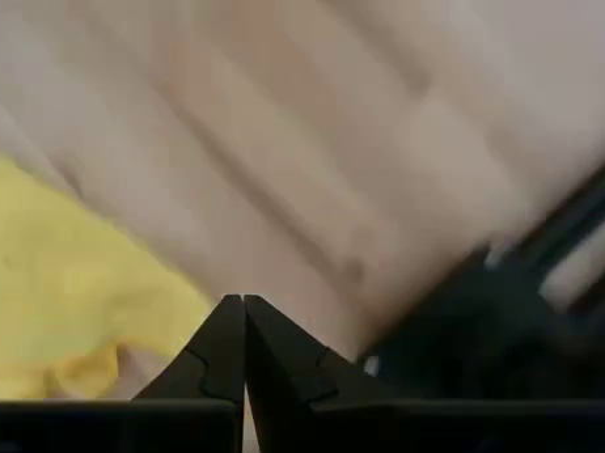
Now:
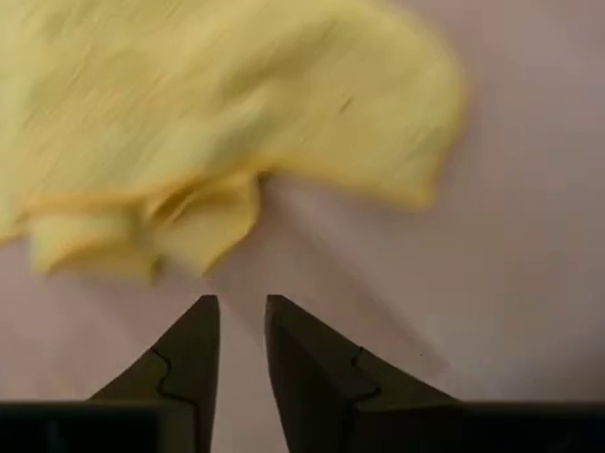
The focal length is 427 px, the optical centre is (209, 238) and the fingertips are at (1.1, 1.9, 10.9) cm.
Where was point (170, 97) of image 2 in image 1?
[76, 308]
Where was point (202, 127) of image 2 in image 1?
[93, 327]
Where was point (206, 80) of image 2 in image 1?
[96, 302]
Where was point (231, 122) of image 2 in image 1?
[108, 324]
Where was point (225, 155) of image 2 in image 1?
[105, 340]
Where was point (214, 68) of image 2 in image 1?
[99, 296]
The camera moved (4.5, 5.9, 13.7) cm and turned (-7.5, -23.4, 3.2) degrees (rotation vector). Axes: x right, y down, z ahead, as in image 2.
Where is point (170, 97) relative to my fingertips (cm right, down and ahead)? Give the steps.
Match in image 1: (76, 308)
Lens distortion: small
Corrected for the turn = (76, 308) rotated by (7.5, 23.4, -3.2) degrees = (258, 251)
Disparity in y = 251 − 97 = 154 px
Pixels from centre = 251 − 238 = 13 px
Depth = (focal length × move down − pixels from centre × move ahead) ÷ disparity = (427 × 5.9 − 13 × 13.7) ÷ 154 = (2519.3 − 178.1) ÷ 154 = 2341.2 ÷ 154 = 15.2 cm
Right of the camera = (x − centre x) × depth ÷ focal length = (170 − 209) × 15.2 ÷ 427 = -1.4 cm
Down from the camera = (y − centre y) × depth ÷ focal length = (97 − 238) × 15.2 ÷ 427 = -5.0 cm
Offset = (right, down, depth) − fingertips = (-1.4, -5.0, 15.2) − (1.1, 1.9, 10.9) = (-2.5, -6.9, 4.3) cm
Between the fingers? no
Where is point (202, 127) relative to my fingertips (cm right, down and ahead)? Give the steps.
Match in image 1: (93, 327)
Lens distortion: small
Corrected for the turn = (93, 327) rotated by (7.5, 23.4, -3.2) degrees = (275, 269)
Disparity in y = 269 − 127 = 142 px
Pixels from centre = 269 − 238 = 31 px
Depth = (focal length × move down − pixels from centre × move ahead) ÷ disparity = (427 × 5.9 − 31 × 13.7) ÷ 142 = (2519.3 − 424.7) ÷ 142 = 2094.6 ÷ 142 = 14.8 cm
Right of the camera = (x − centre x) × depth ÷ focal length = (202 − 209) × 14.8 ÷ 427 = -0.2 cm
Down from the camera = (y − centre y) × depth ÷ focal length = (127 − 238) × 14.8 ÷ 427 = -3.8 cm
Offset = (right, down, depth) − fingertips = (-0.2, -3.8, 14.8) − (1.1, 1.9, 10.9) = (-1.3, -5.7, 3.9) cm
Between the fingers? no
